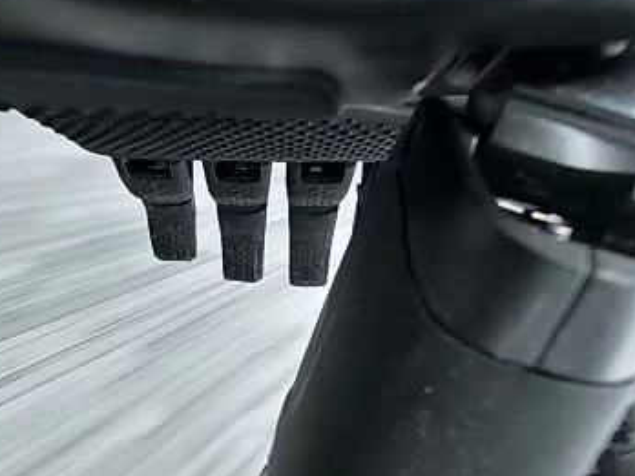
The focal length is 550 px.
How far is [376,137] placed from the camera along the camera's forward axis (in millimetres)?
86

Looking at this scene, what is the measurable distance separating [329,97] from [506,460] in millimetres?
44

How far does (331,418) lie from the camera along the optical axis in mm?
66

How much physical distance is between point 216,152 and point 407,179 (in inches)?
1.86

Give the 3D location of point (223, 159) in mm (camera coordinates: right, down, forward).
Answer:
(-18, -15, 106)

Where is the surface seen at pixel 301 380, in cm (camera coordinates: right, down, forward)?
(-0.2, 1.9, 7.5)

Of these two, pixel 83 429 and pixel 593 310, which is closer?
pixel 593 310

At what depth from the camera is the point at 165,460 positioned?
86.4 cm

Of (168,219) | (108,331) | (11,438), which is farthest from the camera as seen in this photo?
(108,331)

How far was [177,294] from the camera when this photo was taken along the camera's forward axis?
3.293 ft

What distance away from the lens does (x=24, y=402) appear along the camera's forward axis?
70.3 centimetres

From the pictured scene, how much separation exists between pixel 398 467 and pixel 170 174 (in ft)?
0.297

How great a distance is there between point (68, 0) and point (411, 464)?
5.9cm

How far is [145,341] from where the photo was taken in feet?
2.973

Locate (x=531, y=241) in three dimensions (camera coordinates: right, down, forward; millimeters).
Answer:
(20, 0, 53)

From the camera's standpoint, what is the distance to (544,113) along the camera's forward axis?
0.060 meters

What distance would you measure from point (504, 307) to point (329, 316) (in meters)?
0.022

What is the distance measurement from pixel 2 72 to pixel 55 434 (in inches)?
31.02

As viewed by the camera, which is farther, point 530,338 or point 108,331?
point 108,331

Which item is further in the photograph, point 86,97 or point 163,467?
point 163,467

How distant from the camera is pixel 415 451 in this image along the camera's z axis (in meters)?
0.061

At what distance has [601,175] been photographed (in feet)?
0.204

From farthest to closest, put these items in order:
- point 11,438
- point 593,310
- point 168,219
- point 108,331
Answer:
1. point 108,331
2. point 11,438
3. point 168,219
4. point 593,310
